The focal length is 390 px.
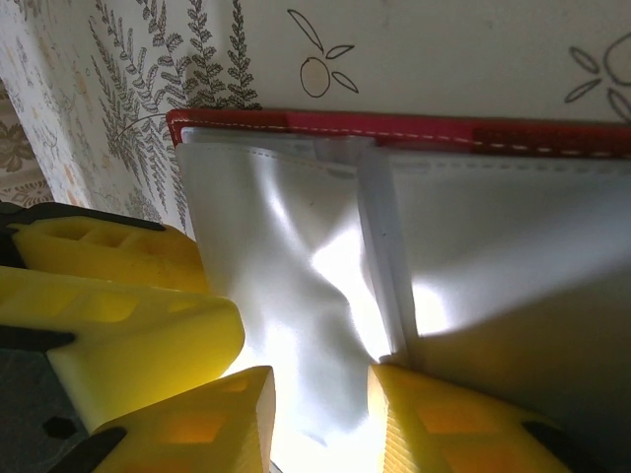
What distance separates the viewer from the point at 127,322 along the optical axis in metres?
0.080

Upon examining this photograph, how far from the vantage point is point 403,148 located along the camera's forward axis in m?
0.068

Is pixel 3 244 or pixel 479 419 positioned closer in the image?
pixel 479 419

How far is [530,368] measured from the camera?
0.065m

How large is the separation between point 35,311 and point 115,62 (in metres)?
0.118

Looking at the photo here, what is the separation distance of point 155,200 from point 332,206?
0.439 ft

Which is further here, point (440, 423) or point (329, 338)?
point (329, 338)

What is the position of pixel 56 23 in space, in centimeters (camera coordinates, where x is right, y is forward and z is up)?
(-13.2, 19.2, 10.7)

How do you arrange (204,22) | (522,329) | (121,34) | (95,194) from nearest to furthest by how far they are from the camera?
(522,329) < (204,22) < (121,34) < (95,194)

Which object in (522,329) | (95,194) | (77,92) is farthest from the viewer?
(95,194)

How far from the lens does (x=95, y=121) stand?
211mm

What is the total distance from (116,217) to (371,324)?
0.292 ft

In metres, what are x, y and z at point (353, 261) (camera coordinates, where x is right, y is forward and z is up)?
(0.007, 0.083, -0.005)

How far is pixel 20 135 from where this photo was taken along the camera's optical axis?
19.84 inches

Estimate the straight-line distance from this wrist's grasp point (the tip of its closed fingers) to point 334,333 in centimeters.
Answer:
1.2

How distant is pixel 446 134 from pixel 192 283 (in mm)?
87

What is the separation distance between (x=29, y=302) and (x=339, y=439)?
0.303 feet

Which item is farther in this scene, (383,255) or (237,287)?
(237,287)

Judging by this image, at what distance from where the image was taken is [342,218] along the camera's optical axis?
8.0cm

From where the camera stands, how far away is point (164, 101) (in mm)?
135

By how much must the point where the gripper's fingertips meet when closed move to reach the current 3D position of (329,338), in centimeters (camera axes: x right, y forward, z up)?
(0.2, 0.6, 0.9)

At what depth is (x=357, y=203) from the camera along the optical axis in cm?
7.6

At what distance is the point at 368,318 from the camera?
0.087 meters

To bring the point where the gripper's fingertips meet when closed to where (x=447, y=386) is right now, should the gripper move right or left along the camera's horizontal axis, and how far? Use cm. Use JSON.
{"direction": "right", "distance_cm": 2.4}

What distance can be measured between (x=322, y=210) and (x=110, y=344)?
0.163 feet

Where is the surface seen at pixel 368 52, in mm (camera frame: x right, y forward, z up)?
(9, 66, 32)

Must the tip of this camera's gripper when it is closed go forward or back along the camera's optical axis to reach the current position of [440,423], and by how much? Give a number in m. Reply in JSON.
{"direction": "back", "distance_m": 0.029}
